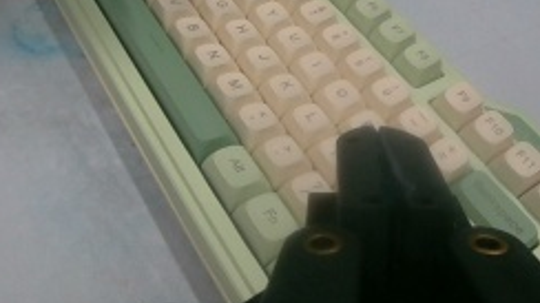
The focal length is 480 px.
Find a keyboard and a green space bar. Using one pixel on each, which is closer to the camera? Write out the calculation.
Keyboard: pixel (255, 54), depth ≈ 20.9 cm
Green space bar: pixel (200, 124), depth ≈ 18.3 cm
Depths: 18.3 < 20.9
Answer: green space bar
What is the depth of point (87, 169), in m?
0.19
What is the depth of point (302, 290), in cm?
6.3
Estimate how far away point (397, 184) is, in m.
0.09
